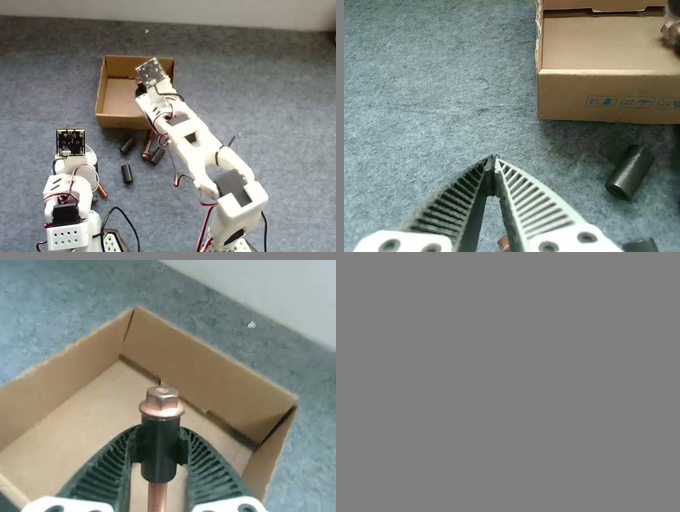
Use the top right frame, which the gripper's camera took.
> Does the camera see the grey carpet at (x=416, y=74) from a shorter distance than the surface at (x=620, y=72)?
no
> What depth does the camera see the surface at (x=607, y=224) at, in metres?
Somewhere near 0.16 metres.
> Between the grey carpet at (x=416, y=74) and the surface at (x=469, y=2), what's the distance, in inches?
Estimated: 5 inches.
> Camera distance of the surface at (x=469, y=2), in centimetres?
It's 29 centimetres away.
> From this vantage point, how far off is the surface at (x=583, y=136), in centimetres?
19 centimetres, roughly.
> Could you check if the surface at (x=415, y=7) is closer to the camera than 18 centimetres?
no
